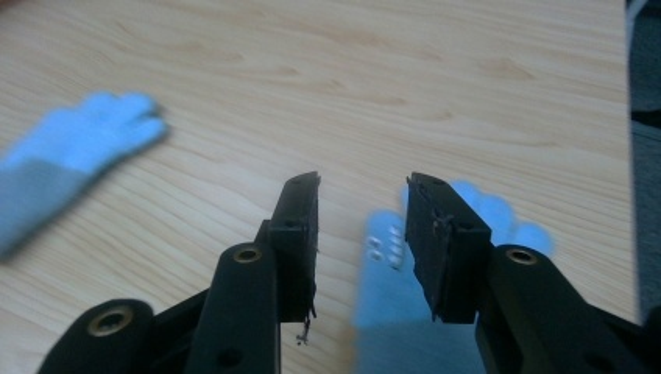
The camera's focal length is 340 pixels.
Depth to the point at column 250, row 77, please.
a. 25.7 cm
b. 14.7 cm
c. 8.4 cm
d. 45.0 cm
a. 25.7 cm
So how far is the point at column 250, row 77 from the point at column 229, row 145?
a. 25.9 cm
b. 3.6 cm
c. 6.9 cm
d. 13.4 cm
c. 6.9 cm
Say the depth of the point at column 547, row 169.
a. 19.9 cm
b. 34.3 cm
a. 19.9 cm
